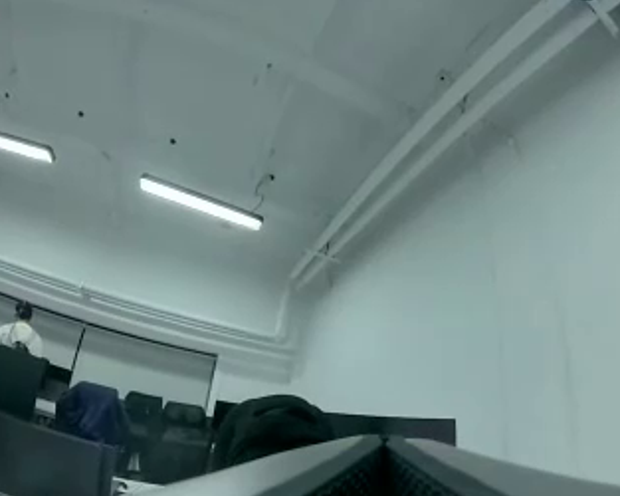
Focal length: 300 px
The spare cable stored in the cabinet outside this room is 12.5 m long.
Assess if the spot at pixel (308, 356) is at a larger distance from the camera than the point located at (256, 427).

yes

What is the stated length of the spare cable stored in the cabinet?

The stated length of the spare cable is 12.5 m.

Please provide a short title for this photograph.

Office Ceiling Viewed from Below

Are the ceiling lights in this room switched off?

No, the ceiling lights are switched on.

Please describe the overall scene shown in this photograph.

The photograph shows an indoor room from a low, upward-tilted viewpoint, with a pale ceiling, bare walls and long pipes running along their upper edges. Elongated light fixtures illuminate the space. Dark chairs, a dark draped item and a person with dark hair and a light top appear in the lower part of the view, and parts of the gripper are visible at the bottom edge.

